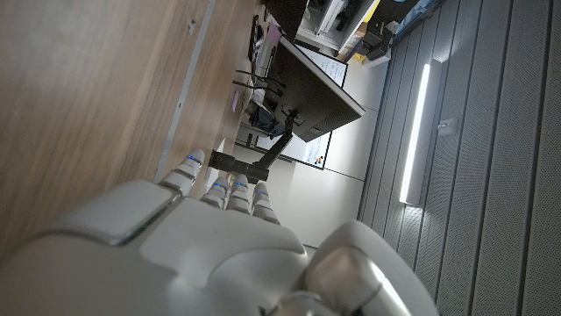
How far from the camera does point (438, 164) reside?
60.10 inches

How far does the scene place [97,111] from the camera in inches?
5.24

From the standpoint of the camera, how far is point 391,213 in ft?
6.10

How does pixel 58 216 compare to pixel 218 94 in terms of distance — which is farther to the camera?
pixel 218 94

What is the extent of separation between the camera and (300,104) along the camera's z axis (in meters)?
0.84

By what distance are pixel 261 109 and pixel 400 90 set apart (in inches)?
66.76

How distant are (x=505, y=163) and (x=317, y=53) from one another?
1.75 meters

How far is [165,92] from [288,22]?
2.787ft

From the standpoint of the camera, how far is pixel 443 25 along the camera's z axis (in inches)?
72.42

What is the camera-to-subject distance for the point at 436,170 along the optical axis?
1.53 meters

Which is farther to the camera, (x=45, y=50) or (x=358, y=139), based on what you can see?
(x=358, y=139)

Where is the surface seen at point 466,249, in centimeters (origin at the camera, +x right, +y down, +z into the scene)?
(116.9, 49.4, 119.5)

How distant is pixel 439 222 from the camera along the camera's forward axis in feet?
4.61

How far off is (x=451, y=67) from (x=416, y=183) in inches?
37.56

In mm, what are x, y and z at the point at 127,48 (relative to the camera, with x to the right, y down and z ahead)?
(-110, -78, 144)

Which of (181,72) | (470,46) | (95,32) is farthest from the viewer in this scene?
(470,46)

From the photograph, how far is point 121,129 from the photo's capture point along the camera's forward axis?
0.525 ft

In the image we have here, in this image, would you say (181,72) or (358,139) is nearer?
(181,72)

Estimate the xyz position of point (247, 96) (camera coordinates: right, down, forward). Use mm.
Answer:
(-161, -340, 1071)

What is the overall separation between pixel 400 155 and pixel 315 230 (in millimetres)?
1169

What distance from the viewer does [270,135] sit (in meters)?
1.67

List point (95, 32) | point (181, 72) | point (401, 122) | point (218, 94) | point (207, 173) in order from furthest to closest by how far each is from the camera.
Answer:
1. point (401, 122)
2. point (207, 173)
3. point (218, 94)
4. point (181, 72)
5. point (95, 32)

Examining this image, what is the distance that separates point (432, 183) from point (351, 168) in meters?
0.91
